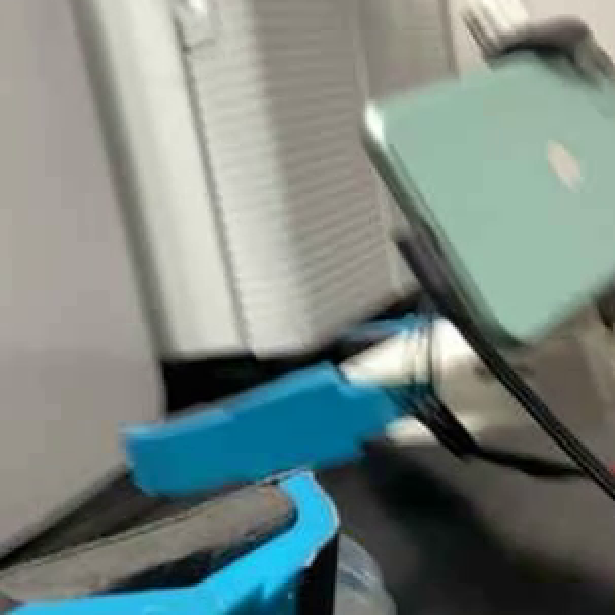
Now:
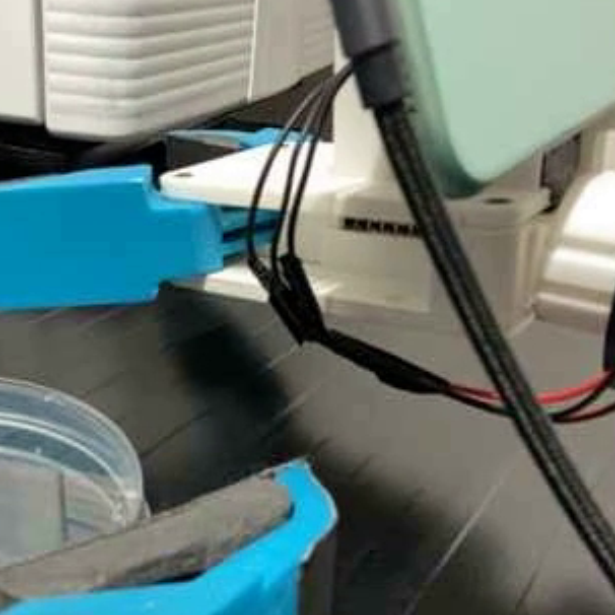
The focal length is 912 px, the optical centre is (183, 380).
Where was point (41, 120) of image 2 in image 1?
[247, 348]
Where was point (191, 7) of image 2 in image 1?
[338, 239]
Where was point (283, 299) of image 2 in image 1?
[444, 434]
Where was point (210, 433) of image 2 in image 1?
[420, 544]
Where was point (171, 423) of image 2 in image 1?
[390, 542]
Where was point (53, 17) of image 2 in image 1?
[240, 274]
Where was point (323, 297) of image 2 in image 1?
[475, 428]
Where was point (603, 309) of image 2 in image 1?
out of view
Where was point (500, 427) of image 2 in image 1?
out of view
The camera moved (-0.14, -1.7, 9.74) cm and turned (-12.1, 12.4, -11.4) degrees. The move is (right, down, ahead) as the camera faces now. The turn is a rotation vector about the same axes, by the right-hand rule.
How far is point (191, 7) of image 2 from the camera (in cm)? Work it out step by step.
Same point in image 1: (338, 239)
Lens distortion: small
Corrected for the turn = (338, 239) rotated by (12.1, -12.4, 11.4) degrees = (188, 52)
Disparity in y = 52 - 7 = 45 px
Pixels from centre = 52 - 380 = -328 px
Depth = (focal length * move down - pixels from centre * move ahead) / disparity = (912 * (-1.7) - (-328) * 9.74) / 45 = (-1550.4 - (-3194.72)) / 45 = 1644.32 / 45 = 36.5 cm
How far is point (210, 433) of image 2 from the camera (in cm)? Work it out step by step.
Same point in image 1: (420, 544)
Lens distortion: small
Corrected for the turn = (420, 544) rotated by (12.1, -12.4, 11.4) degrees = (199, 371)
Disparity in y = 371 - 433 = -62 px
Pixels from centre = 371 - 380 = -9 px
Depth = (focal length * move down - pixels from centre * move ahead) / disparity = (912 * (-1.7) - (-9) * 9.74) / (-62) = (-1550.4 - (-87.66)) / (-62) = -1462.74 / (-62) = 23.6 cm
